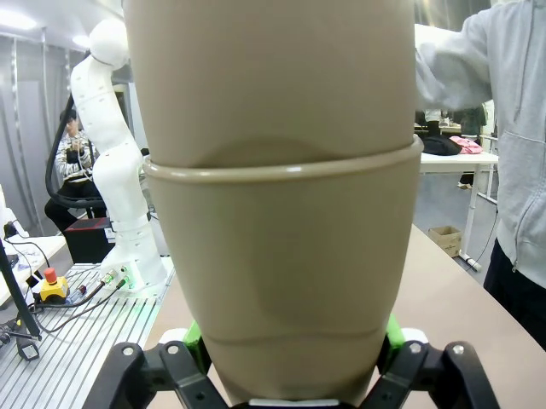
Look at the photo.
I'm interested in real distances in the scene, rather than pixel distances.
pixel (282, 375) / pixel (436, 363) distance: 51 mm.
camera-to-pixel (43, 106) distance: 3128 mm.
farther object (pixel (282, 375) | pixel (459, 153)): Pixel (459, 153).
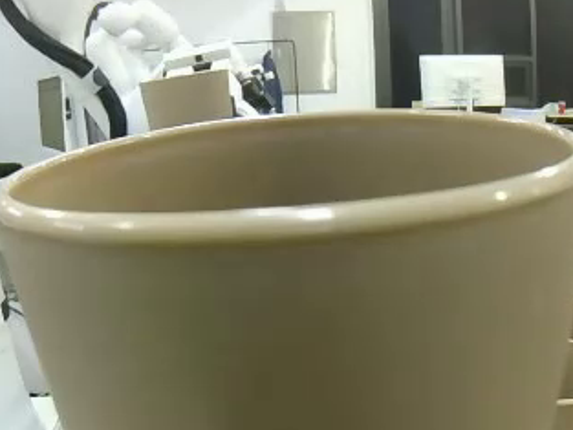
pixel (6, 412) / pixel (520, 59) distance: 5712 mm.
camera-to-pixel (497, 355) distance: 62 mm.
farther object (pixel (416, 21) | pixel (493, 163)): Pixel (416, 21).
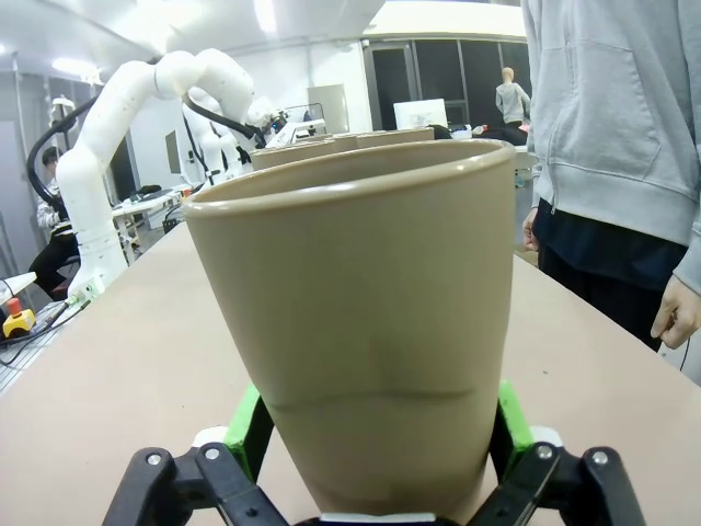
pixel (278, 481) / pixel (594, 42) distance: 614 mm.
camera-to-pixel (278, 481) distance: 196 mm.
farther object (pixel (555, 137) | pixel (195, 130)): Pixel (195, 130).
